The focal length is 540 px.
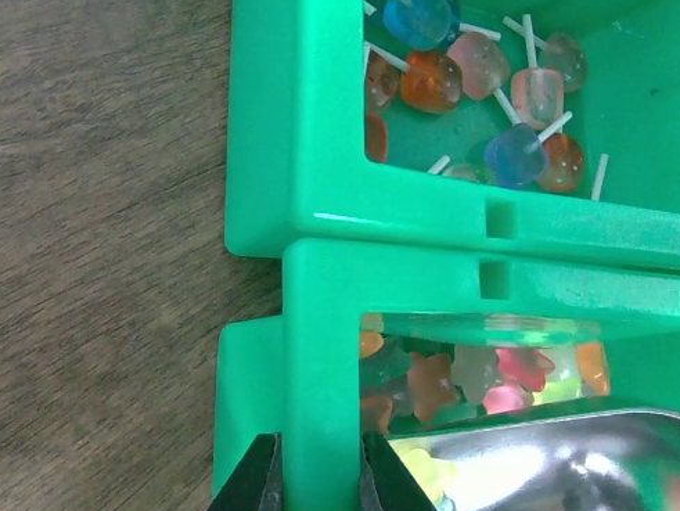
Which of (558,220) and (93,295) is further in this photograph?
(93,295)

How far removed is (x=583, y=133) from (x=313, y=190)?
0.556ft

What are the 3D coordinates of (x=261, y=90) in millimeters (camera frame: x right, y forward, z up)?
(-17, 114, 34)

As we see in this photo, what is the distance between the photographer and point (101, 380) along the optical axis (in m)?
0.130

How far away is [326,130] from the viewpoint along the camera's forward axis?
85 mm

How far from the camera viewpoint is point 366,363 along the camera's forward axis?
0.148 metres

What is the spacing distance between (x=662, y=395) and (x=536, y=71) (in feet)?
0.395

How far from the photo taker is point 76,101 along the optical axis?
13.7 cm

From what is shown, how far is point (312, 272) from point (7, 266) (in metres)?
0.086

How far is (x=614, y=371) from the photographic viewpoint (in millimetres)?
194

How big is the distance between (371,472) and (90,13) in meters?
0.136

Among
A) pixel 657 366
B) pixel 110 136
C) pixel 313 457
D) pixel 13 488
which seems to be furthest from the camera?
pixel 657 366

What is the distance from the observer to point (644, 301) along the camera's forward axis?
0.354ft

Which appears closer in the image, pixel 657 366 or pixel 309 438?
pixel 309 438

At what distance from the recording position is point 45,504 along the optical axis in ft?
0.395

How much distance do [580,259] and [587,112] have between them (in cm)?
13.7

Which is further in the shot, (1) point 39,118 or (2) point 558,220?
(1) point 39,118

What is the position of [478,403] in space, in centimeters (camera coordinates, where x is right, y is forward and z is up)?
(4.0, 15.9, -4.3)

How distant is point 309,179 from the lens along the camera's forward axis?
82 millimetres

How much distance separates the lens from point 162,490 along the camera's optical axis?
5.23 inches

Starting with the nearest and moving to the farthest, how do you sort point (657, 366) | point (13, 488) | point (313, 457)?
1. point (313, 457)
2. point (13, 488)
3. point (657, 366)

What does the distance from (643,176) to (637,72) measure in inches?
1.55

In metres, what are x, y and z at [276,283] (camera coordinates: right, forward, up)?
(-0.018, 0.156, -0.008)
